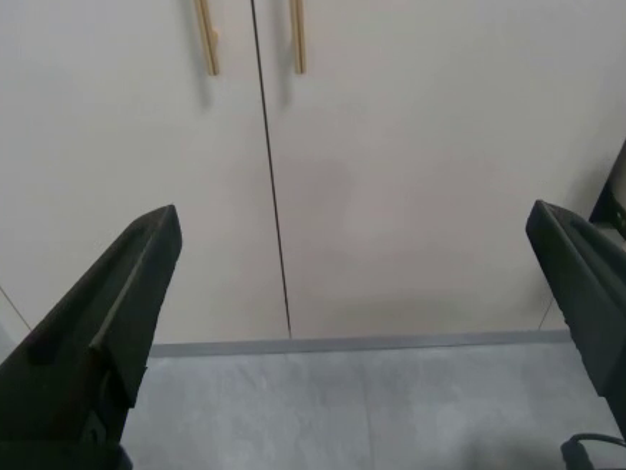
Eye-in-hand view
Euclidean the spot at (221, 27)–the cupboard doors at (267, 148): 133 mm
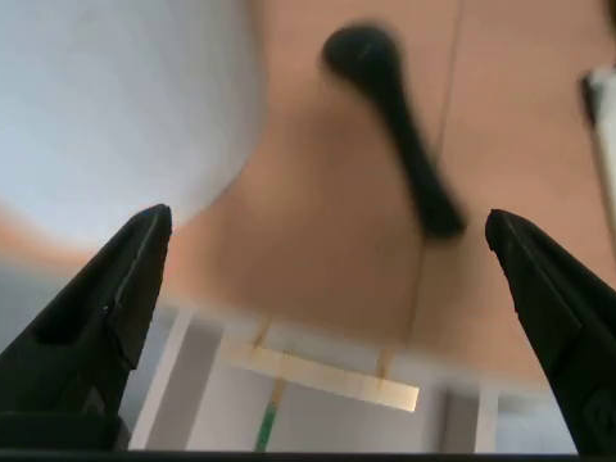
Euclidean the white holder at (60, 104)–the spot at (519, 148): 249 mm
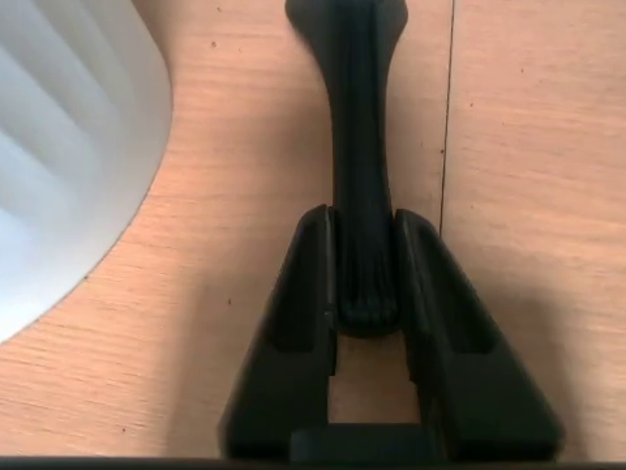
Euclidean the black handle at (359, 118)–the spot at (171, 364): 108 mm
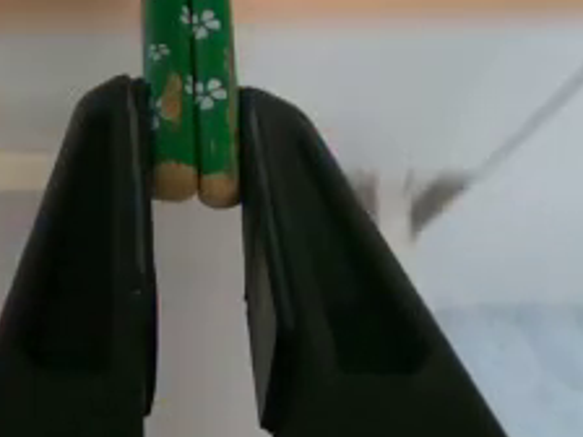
Euclidean the spot at (232, 360)–the spot at (381, 63): 329 mm
